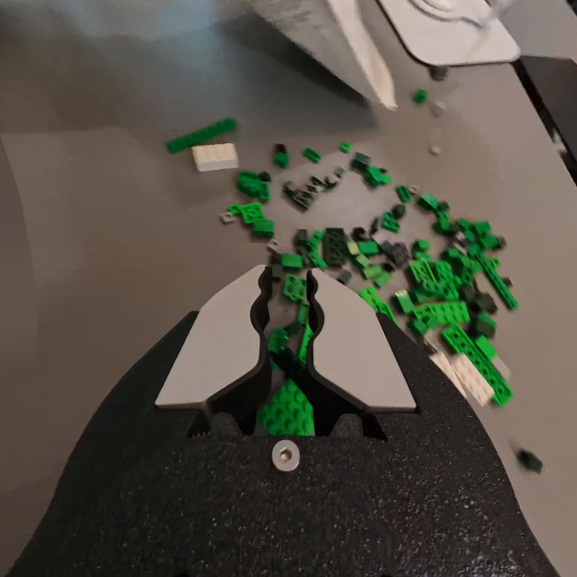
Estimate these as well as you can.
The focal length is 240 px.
(1) What is the distance between the camera and the surface at 299,186? In inches, please.
Solution: 8.4
(2) Is the surface at 120,536 at a shallower depth than the surface at 192,300? Answer yes or no.
Solution: Yes
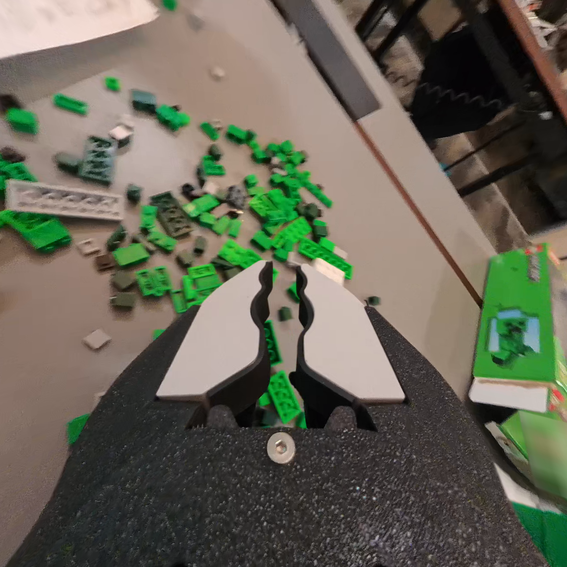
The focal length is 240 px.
(3) What is the distance between the camera and the surface at 411,203? In inches, please.
Solution: 13.9
(4) Is the surface at 435,111 at a shallower depth than the surface at 339,364? Answer yes or no.
Solution: No
